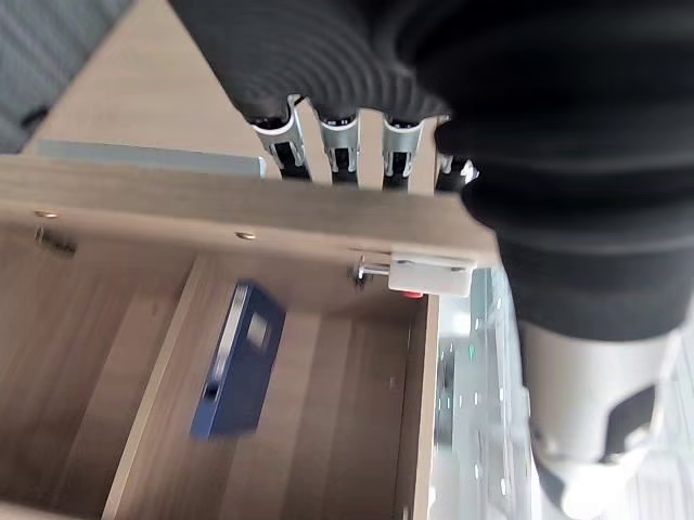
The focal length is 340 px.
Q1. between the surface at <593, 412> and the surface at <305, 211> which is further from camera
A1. surface at <305, 211>

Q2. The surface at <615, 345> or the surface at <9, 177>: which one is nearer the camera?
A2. surface at <615, 345>

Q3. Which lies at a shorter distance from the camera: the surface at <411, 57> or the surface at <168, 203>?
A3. surface at <411, 57>

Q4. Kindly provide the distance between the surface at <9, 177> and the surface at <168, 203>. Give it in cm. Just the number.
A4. 8.3

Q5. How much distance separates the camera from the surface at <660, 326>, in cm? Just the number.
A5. 6.2

